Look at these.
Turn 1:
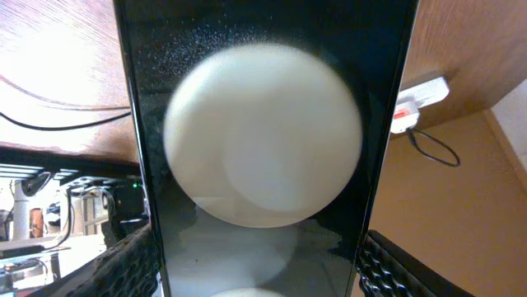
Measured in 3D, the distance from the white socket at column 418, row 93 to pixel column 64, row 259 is 163.2 centimeters.
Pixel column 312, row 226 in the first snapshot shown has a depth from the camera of 8.9 centimeters.
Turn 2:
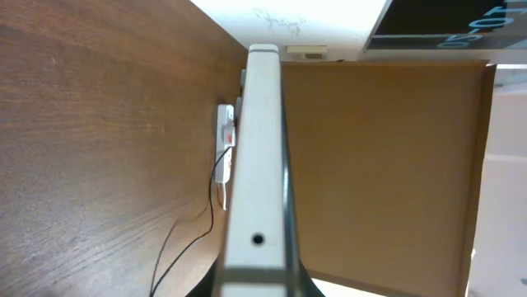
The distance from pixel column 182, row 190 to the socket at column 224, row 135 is 19.2 centimeters.
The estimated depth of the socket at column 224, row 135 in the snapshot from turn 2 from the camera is 68.8 centimeters.
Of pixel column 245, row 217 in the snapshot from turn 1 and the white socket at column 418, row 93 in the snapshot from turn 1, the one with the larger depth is the white socket at column 418, row 93 in the snapshot from turn 1.
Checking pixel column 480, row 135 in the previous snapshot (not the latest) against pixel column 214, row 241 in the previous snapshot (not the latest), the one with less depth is pixel column 214, row 241 in the previous snapshot (not the latest).
